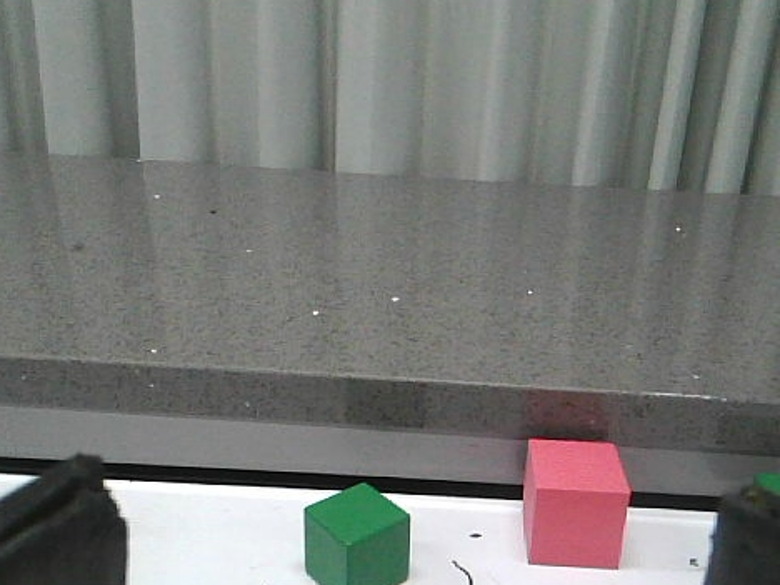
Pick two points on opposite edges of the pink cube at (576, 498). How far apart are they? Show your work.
Real size ≈ 8.1 cm
Endpoints: (574, 565), (579, 441)
Apparent size = √((579 − 574)² + (565 − 441)²) = 124 px
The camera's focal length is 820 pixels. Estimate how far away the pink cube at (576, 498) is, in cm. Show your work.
Depth = focal length × real size ÷ apparent size = 820 × 8.1 ÷ 124 = 53.6 cm
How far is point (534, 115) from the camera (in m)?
1.147
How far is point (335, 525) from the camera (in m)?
0.485
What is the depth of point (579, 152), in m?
1.138
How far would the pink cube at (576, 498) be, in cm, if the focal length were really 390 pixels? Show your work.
Depth = focal length × real size ÷ apparent size = 390 × 8.1 ÷ 124 = 25.5 cm
